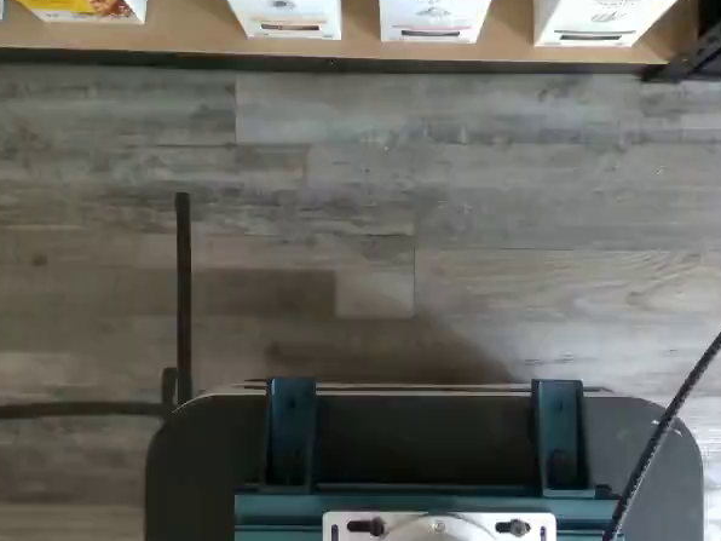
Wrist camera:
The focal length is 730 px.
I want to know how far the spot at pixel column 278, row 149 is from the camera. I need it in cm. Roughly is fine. The camera is 101cm from the spot at pixel column 278, row 149.
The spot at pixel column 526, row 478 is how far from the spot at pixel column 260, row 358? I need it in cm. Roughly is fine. They're about 46cm apart.
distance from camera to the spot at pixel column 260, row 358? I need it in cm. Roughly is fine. 100cm or so.
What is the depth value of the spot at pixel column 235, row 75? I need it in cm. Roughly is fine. Looks like 101cm.
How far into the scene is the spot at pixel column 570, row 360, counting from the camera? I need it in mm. Estimated at 982mm.
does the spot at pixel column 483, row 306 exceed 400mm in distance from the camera yes
